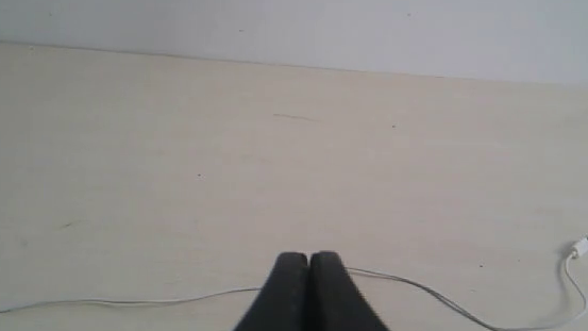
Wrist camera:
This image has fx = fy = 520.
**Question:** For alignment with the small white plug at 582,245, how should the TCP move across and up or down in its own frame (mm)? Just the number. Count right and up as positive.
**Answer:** 230, -158

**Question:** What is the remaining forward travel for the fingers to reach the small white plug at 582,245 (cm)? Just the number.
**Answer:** 27.4

